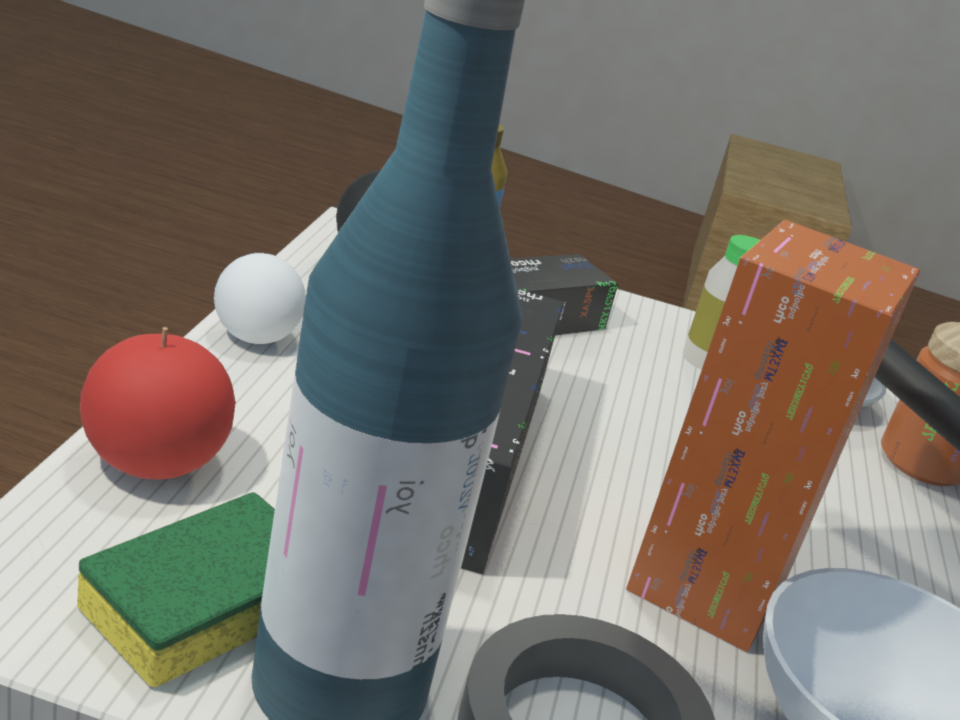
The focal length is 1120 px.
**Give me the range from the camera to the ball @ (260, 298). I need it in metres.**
0.7 meters

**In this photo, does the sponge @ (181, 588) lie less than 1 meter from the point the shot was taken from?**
yes

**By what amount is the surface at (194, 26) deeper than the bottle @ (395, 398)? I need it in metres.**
3.8 meters

